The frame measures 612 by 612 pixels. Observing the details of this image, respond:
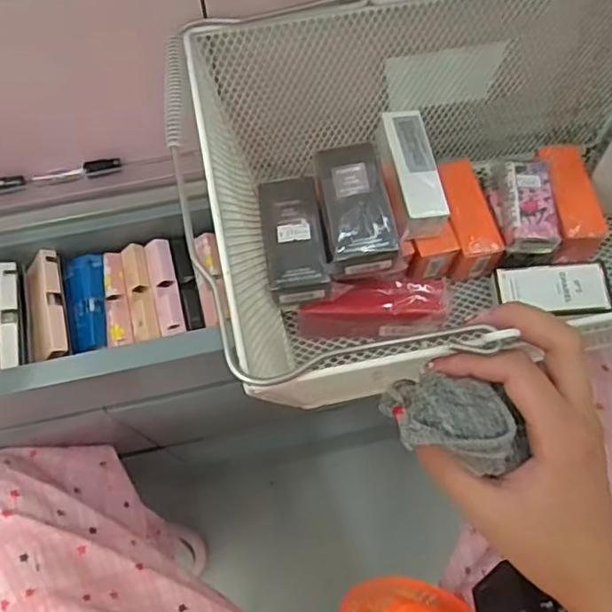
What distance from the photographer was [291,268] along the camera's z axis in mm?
409

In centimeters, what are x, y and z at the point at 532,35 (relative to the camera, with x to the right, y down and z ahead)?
(16.2, -19.4, 44.4)

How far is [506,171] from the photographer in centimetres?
46.2

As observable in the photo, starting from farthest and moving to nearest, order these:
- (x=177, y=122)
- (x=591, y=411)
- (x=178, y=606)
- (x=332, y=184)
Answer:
(x=178, y=606)
(x=332, y=184)
(x=177, y=122)
(x=591, y=411)

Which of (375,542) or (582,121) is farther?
(375,542)

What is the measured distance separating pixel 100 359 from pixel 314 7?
11.99 inches

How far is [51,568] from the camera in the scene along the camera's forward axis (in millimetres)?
521

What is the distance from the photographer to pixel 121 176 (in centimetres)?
46.4

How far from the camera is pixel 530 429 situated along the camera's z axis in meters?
0.281

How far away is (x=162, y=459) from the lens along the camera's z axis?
1.099m

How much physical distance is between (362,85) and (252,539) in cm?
89.3

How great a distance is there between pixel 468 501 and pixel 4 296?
0.388 m

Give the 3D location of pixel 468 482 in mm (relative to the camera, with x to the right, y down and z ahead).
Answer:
(76, 83, 291)

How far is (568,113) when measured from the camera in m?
0.510

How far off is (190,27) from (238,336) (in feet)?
0.692

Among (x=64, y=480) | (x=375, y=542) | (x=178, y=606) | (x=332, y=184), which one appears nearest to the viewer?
(x=332, y=184)

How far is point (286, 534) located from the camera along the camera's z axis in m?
1.116

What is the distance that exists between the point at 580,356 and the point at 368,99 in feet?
0.861

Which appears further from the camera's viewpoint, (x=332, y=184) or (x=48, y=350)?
(x=48, y=350)

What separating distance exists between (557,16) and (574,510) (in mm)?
339

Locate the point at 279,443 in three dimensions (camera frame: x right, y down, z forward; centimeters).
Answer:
(-4.7, 24.8, 111.7)

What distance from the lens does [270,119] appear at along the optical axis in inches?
18.02

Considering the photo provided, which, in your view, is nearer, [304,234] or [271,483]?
[304,234]
